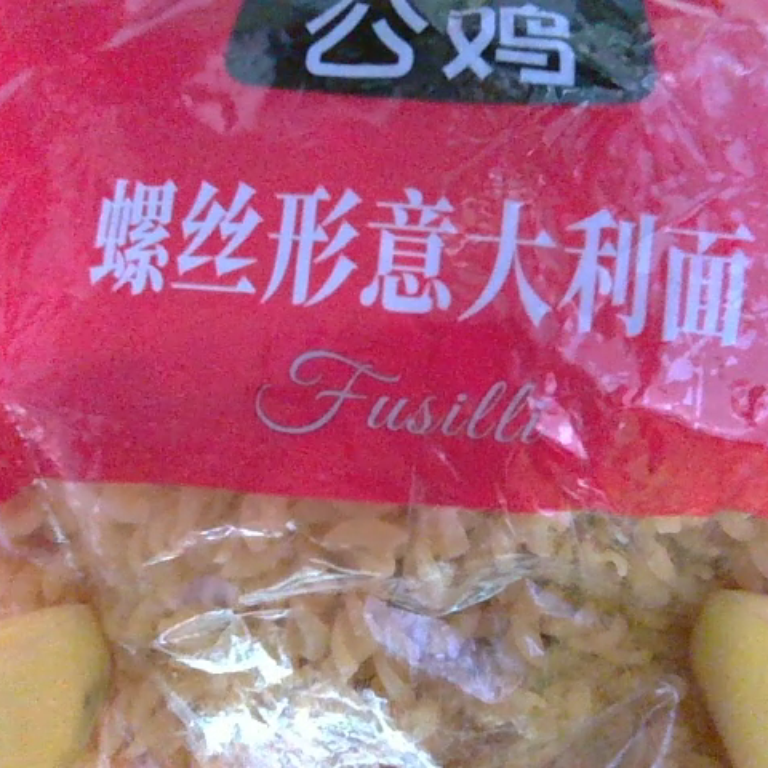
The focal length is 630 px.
[INFO] Own-frame vertical fingertip shift toward the red pack: Up.
[INFO] the red pack offset left or right of the gripper: Right: 5 millimeters.
